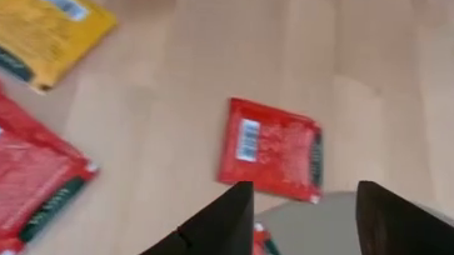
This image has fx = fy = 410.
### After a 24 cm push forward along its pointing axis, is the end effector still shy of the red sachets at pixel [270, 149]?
nope

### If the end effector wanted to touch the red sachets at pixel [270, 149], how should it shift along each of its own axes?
left by 0.9 cm, down by 5.4 cm, forward by 16.8 cm

